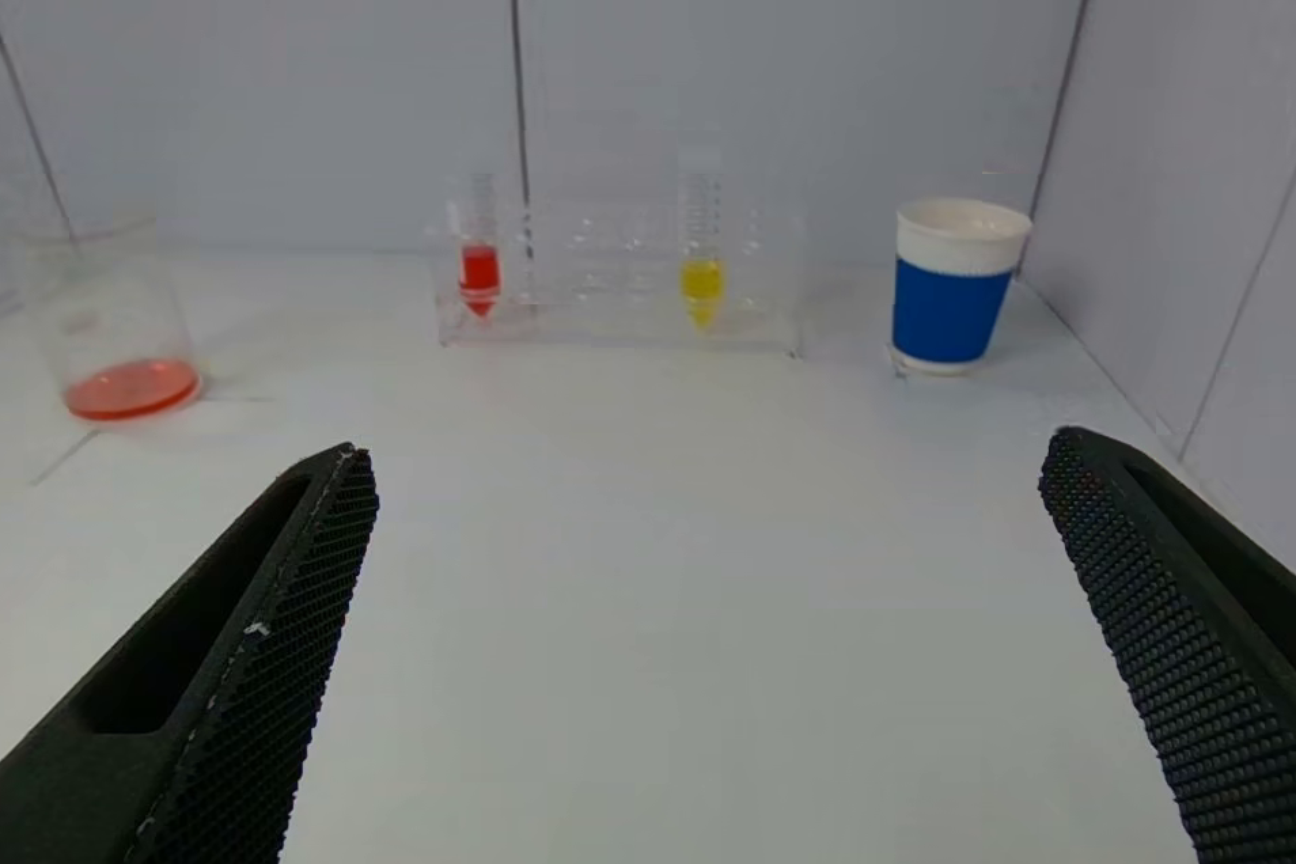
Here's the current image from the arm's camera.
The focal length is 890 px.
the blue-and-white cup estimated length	4.4 inches.
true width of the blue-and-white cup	2.5 inches.
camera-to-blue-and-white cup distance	19.7 inches.
